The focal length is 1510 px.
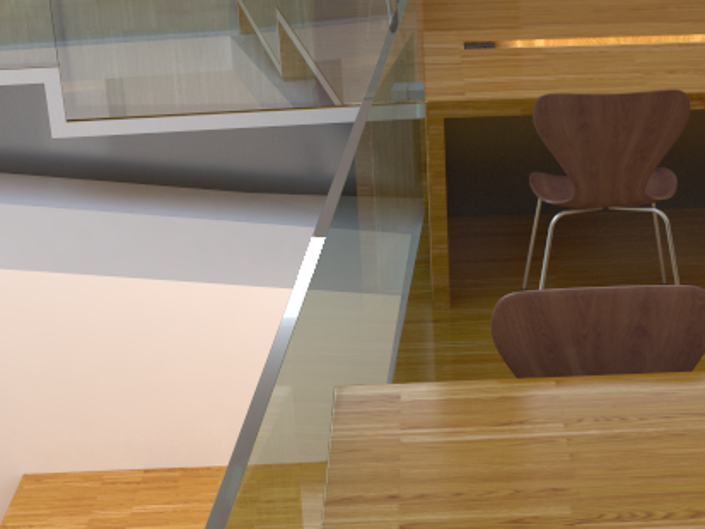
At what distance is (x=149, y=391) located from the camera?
9.34m

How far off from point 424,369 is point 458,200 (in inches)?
43.4

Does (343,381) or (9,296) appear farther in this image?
(9,296)

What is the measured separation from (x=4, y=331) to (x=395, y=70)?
577 cm

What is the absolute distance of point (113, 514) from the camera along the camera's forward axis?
907 centimetres

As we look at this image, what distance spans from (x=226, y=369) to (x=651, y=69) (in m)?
5.46

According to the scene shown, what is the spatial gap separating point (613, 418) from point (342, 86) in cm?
259

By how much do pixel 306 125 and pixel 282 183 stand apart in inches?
8.6

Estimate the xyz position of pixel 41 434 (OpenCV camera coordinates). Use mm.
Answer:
(-1889, 1041, 9477)

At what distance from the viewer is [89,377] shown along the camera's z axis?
30.6 ft

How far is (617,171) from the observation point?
3.76 meters

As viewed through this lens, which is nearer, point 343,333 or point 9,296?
point 343,333

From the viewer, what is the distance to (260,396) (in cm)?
211

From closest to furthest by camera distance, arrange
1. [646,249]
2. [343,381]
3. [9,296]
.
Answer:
[343,381] < [646,249] < [9,296]

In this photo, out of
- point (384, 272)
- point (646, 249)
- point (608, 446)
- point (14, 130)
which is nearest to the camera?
point (608, 446)

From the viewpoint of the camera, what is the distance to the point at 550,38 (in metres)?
4.54

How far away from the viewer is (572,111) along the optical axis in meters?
3.68

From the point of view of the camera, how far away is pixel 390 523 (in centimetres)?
210

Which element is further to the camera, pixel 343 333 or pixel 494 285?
pixel 494 285

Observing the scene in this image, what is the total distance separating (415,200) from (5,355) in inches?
208

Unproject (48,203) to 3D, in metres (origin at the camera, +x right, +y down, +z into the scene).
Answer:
(-0.95, -0.19, 4.86)

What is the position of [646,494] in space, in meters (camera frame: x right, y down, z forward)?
(0.42, 0.33, 2.12)

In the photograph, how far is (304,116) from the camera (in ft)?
15.7
